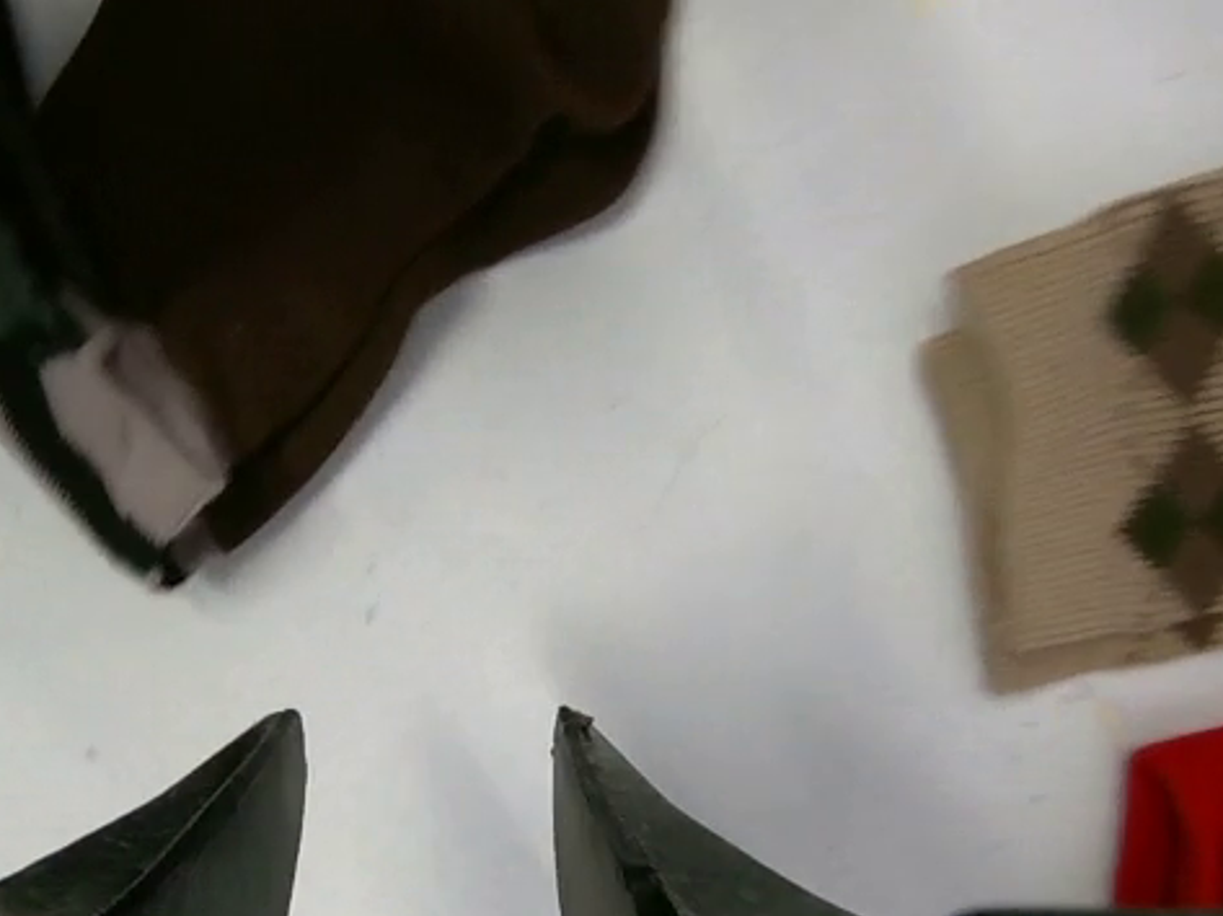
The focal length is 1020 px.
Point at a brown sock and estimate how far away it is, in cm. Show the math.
Position in the image: (1097, 384)
Endpoints: (1085, 221), (1177, 653)
Apparent size = sqrt((1177 - 1085)^2 + (653 - 221)^2) = 442 px
Actual size: about 8.3 cm
Distance from the camera = focal length * actual size / apparent size = 1020 * 8.3 / 442 = 19.2 cm
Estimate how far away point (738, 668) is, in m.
0.214
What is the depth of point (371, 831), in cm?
23.8
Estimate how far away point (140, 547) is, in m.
0.202
